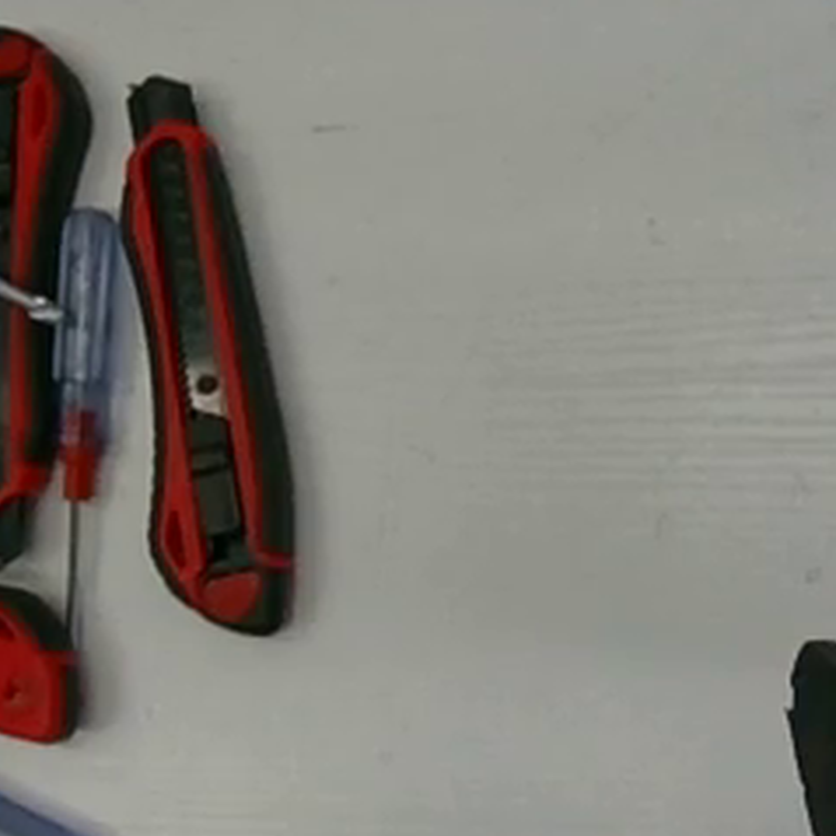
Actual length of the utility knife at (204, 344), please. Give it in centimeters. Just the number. 15.2
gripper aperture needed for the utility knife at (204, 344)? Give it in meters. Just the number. 0.032
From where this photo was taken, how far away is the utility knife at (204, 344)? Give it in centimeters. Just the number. 37.3
